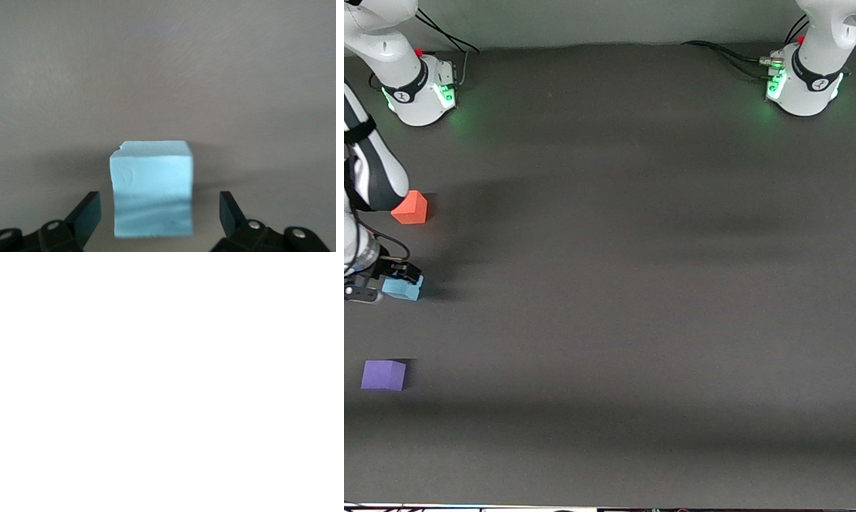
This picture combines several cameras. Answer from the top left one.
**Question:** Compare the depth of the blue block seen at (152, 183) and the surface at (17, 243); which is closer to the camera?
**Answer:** the surface at (17, 243)

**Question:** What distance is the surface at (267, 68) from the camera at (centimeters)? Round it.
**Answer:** approximately 20 cm

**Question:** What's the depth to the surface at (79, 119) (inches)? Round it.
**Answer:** approximately 8 in

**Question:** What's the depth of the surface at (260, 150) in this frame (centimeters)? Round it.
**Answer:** approximately 21 cm

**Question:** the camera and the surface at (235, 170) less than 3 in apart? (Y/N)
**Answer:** N

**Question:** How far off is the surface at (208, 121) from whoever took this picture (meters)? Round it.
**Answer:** approximately 0.20 m

